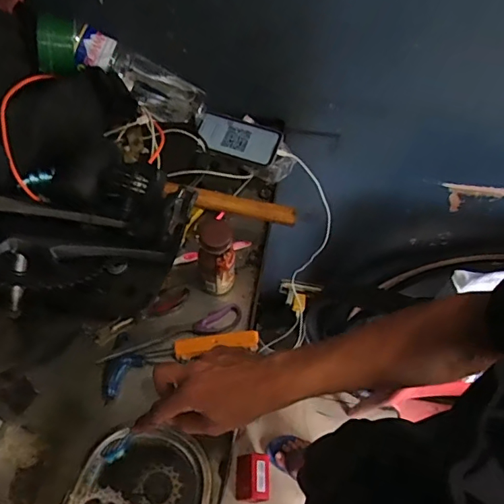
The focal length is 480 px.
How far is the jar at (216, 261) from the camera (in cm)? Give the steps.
Edges: (216, 219), (216, 295)
Physical size parallel to the image plane ≈ 10.4 cm
Apparent size = 295 - 219 = 76 px
Distance from the camera = focal length × physical size / apparent size = 480 × 10.4 / 76 = 65.7 cm
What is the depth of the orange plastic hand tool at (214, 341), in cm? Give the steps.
Edges: (173, 351), (259, 339)
Physical size parallel to the image plane ≈ 11.3 cm
Apparent size = √((259 - 173)² + (351 - 339)²) = 87 px
Distance from the camera = focal length × physical size / apparent size = 480 × 11.3 / 87 = 62.3 cm
